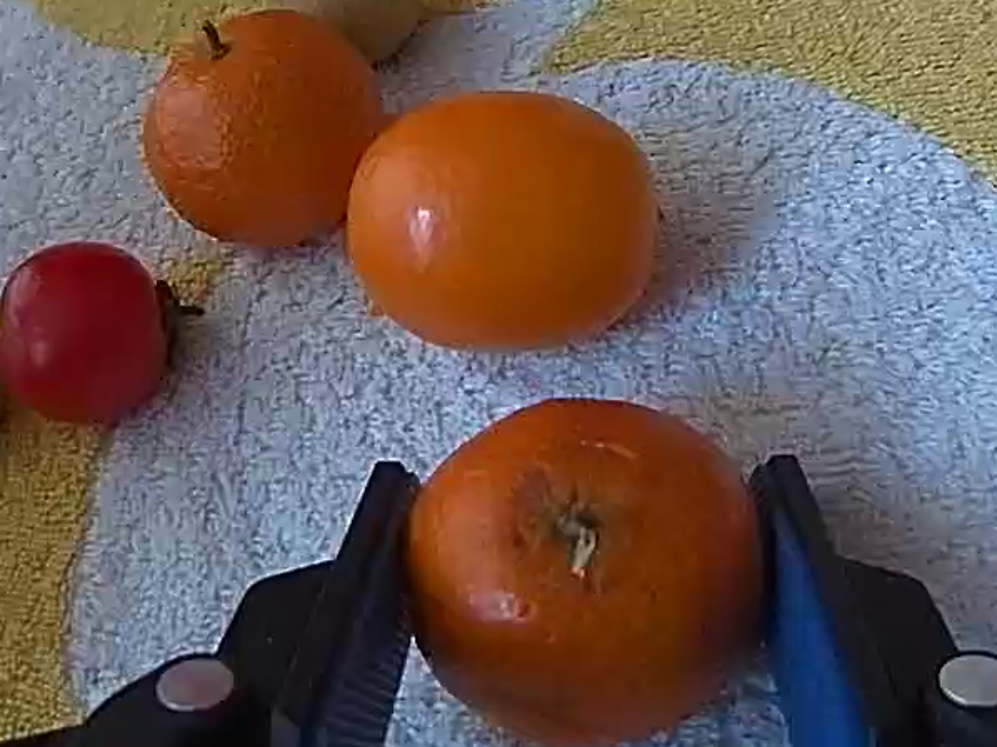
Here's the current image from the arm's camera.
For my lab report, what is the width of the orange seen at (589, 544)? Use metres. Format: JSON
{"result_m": 0.035}
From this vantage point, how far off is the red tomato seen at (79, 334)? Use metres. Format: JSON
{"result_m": 0.143}
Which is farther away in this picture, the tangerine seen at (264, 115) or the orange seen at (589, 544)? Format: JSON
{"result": "tangerine"}
